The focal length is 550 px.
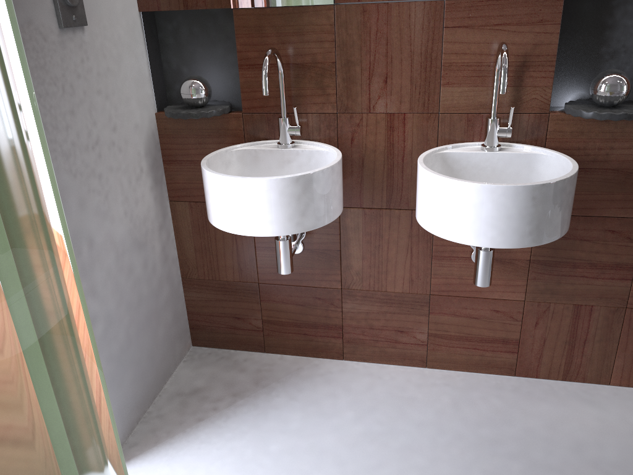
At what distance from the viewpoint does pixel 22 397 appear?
0.88ft

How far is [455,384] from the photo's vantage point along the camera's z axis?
197 centimetres

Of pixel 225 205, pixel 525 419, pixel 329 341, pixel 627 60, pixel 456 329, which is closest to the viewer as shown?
pixel 225 205

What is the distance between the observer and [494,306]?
1.90 metres

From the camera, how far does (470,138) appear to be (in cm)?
168

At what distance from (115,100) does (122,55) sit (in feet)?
0.47

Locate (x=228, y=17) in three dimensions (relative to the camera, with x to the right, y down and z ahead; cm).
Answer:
(-29, -72, 180)

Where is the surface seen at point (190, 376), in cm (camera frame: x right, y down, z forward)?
(-48, 53, 208)

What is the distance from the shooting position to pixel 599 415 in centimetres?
180

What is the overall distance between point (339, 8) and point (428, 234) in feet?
2.51

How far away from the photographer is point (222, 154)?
5.63 feet

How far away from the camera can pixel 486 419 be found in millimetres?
1804

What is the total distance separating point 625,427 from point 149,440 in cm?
153

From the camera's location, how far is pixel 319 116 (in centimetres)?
175

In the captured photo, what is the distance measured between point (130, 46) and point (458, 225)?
1.14m

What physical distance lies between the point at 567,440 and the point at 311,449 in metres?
0.80

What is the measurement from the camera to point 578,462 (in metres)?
1.63

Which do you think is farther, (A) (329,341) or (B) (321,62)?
(A) (329,341)

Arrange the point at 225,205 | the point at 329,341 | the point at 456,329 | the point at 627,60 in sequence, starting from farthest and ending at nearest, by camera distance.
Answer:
the point at 329,341, the point at 456,329, the point at 627,60, the point at 225,205

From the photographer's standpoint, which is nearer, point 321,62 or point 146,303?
point 321,62

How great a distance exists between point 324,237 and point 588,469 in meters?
1.07

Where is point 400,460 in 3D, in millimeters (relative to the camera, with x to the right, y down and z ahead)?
(256, 676, 1662)

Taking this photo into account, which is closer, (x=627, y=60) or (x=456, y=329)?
(x=627, y=60)
